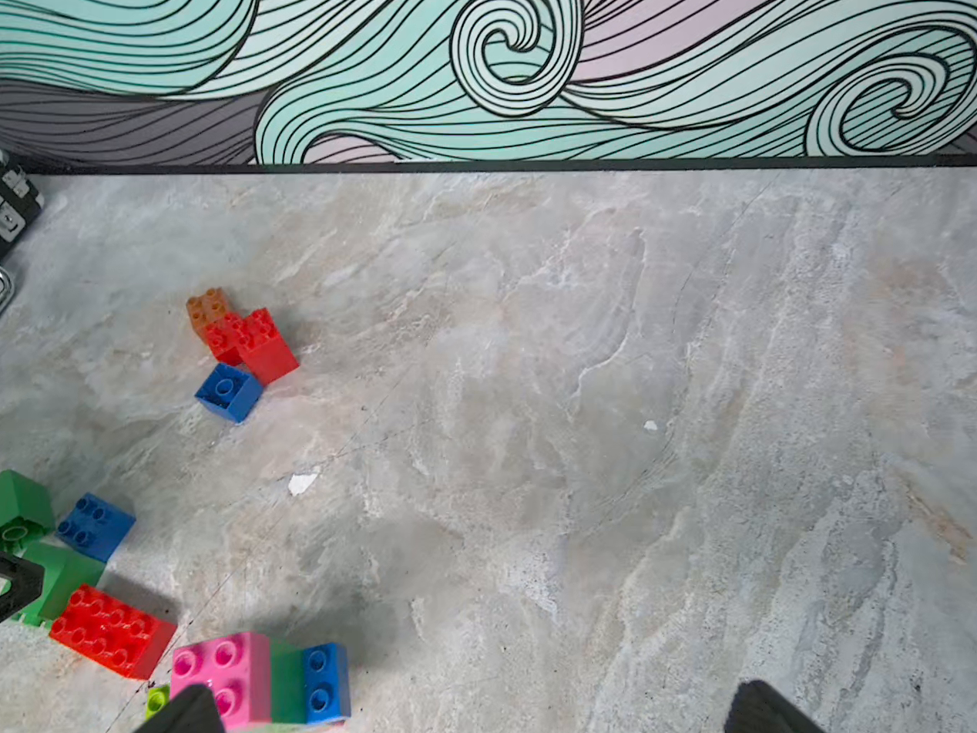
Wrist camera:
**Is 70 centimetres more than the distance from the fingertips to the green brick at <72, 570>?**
Yes.

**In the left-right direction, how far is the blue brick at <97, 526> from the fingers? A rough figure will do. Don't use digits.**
Left: twenty-five centimetres.

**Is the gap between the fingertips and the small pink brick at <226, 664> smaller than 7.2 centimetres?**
No.

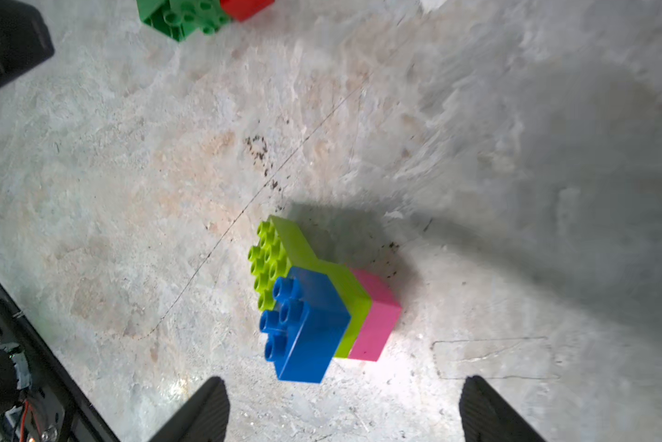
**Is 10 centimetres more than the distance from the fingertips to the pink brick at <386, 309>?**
Yes.

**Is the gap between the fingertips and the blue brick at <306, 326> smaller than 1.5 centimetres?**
No.

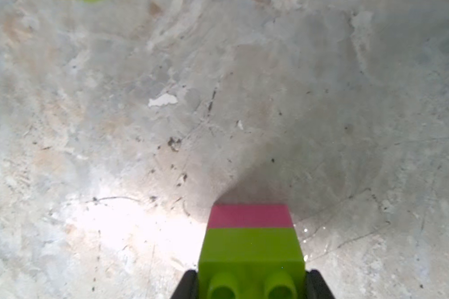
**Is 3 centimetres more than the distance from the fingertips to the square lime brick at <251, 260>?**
Yes.

